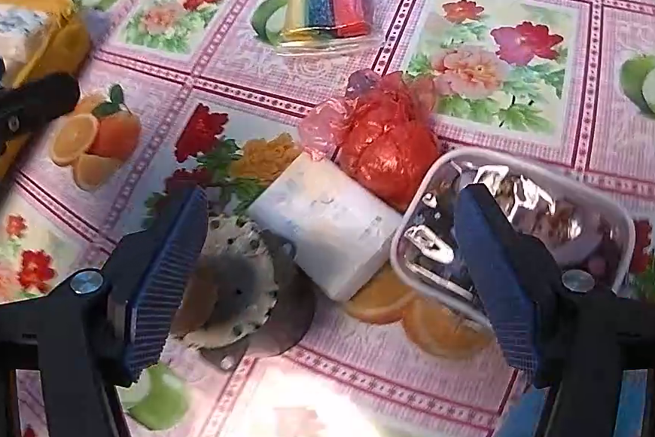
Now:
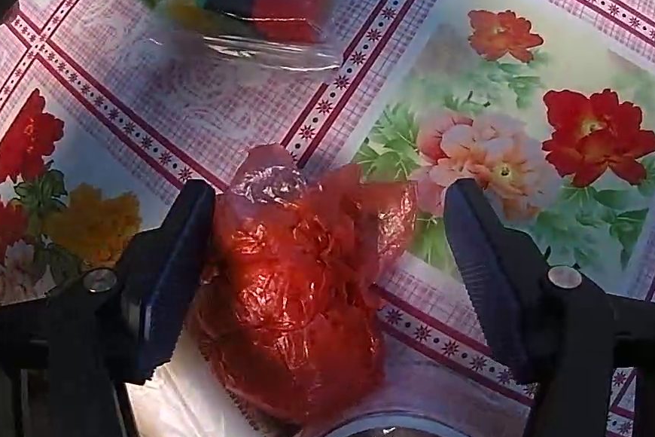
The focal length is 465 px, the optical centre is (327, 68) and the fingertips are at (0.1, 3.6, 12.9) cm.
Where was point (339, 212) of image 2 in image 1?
[403, 88]
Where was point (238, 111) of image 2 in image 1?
[337, 76]
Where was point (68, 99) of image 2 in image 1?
[226, 101]
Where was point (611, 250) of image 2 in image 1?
[549, 91]
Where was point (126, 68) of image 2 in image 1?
[263, 75]
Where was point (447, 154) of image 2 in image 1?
[448, 67]
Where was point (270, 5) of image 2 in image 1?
[343, 18]
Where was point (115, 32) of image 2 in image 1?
[249, 60]
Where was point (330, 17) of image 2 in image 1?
[373, 24]
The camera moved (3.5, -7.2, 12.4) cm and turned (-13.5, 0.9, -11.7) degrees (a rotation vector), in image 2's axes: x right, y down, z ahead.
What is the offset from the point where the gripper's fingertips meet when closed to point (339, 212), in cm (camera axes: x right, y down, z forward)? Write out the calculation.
In image 1: (403, 88)
Lens distortion: small
Without the rotation = (403, 88) rotated by (13.5, -0.9, 11.7) degrees = (402, -7)
Shift in y = -7 - 212 = -219 px
Pixels from centre = -7 - 68 = -75 px
Depth = (focal length * move down - pixels from centre * move ahead) / shift = (465 * (-7.2) - (-75) * 12.4) / (-219) = (-3348 - (-930)) / (-219) = -2418 / (-219) = 11.0 cm
Right of the camera ~ 0.3 cm
Down from the camera ~ 3.6 cm
Offset = (right, down, depth) - fingertips = (0.3, 3.6, 11.0) - (0.1, 3.6, 12.9) = (0.2, 0.0, -1.9) cm
Would closing now pinch that exact spot? yes
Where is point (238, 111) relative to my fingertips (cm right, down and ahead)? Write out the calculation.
In image 1: (337, 76)
Lens distortion: small
Without the rotation = (337, 76) rotated by (13.5, -0.9, 11.7) degrees = (339, -33)
Shift in y = -33 - 111 = -144 px
Pixels from centre = -33 - 68 = -101 px
Depth = (focal length * move down - pixels from centre * move ahead) / shift = (465 * (-7.2) - (-101) * 12.4) / (-144) = (-3348 - (-1252.4)) / (-144) = -2095.6 / (-144) = 14.6 cm
Right of the camera = (x - centre x) * depth / focal length = (238 - 327) * 14.6 / 465 = -2.8 cm
Down from the camera = (y - centre y) * depth / focal length = (111 - 68) * 14.6 / 465 = 1.4 cm
Offset = (right, down, depth) - fingertips = (-2.8, 1.4, 14.6) - (0.1, 3.6, 12.9) = (-2.9, -2.2, 1.7) cm
Would closing now pinch that exact spot? no
